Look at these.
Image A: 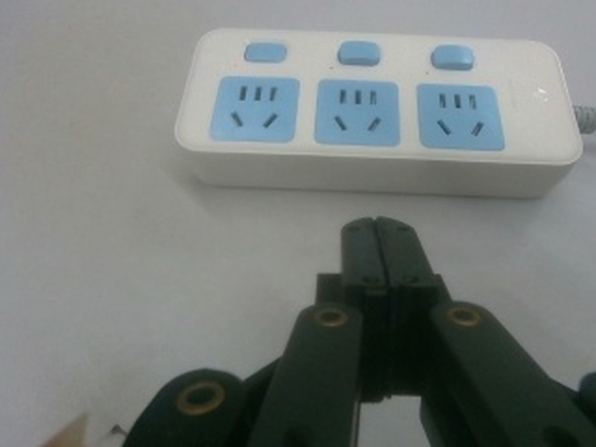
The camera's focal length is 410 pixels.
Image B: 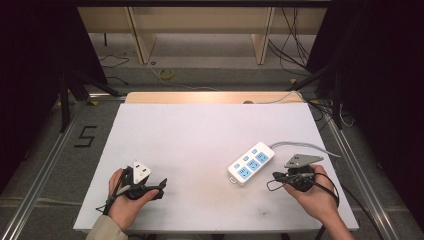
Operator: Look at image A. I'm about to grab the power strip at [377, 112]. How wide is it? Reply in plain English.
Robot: Just about 2.9 inches.
